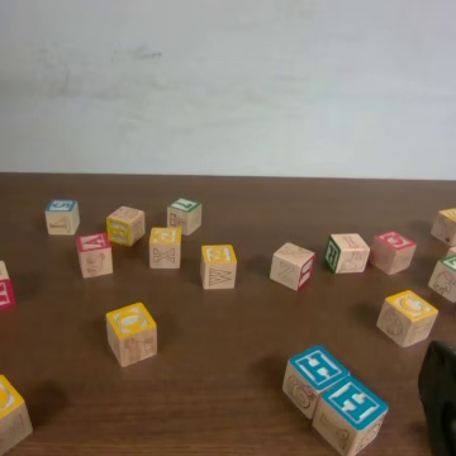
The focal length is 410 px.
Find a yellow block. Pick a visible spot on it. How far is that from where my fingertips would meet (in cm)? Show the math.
Where the fingertips would meet: at (188, 375), depth ≈ 9.5 cm
Yellow block: at (132, 322), depth ≈ 31.0 cm
Forward = object depth − fingertip depth = 31.0 − 9.5 = 21.5 cm
Right of the fingertips ≈ -4.4 cm
Down from the fingertips ≈ 3.6 cm
Straight-line distance = √(forward² + right² + down²) = √(21.5² + (-4.4)² + 3.6²) = 22.2 cm
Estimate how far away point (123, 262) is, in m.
0.431
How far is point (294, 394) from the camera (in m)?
0.285
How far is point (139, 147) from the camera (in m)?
0.615
